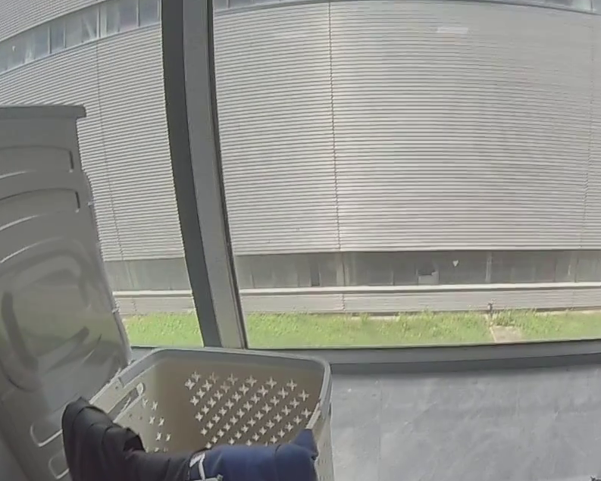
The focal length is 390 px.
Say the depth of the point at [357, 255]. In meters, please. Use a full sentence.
The range from the camera to the point at [357, 255] is 1.193 m.
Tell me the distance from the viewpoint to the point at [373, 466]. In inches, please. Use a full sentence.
The point at [373, 466] sits 31.9 in from the camera.
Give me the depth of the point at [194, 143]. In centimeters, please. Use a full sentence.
The estimated depth of the point at [194, 143] from the camera is 106.3 cm.
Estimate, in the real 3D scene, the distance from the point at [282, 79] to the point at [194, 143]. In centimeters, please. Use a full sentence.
The 3D distance between the point at [282, 79] and the point at [194, 143] comes to 29.5 cm.
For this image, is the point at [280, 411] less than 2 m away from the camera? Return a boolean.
True
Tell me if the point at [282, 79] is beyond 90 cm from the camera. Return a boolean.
True
